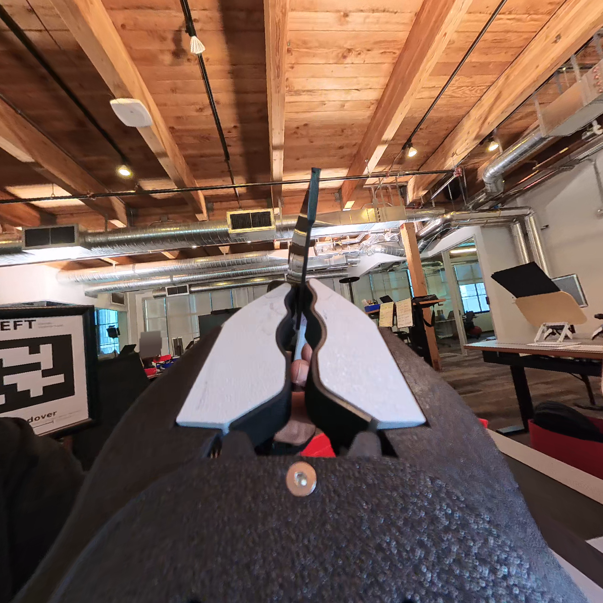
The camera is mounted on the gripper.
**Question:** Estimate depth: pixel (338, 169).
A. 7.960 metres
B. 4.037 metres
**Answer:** B.

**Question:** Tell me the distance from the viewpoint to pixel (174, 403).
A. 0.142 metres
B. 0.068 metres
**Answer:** B.

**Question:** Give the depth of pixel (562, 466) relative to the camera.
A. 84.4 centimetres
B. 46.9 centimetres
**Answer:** B.

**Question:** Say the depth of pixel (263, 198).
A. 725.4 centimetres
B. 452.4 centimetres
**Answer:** B.

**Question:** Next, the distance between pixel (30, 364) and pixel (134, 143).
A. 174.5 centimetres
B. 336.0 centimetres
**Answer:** B.

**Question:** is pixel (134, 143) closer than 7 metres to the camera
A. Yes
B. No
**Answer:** A.

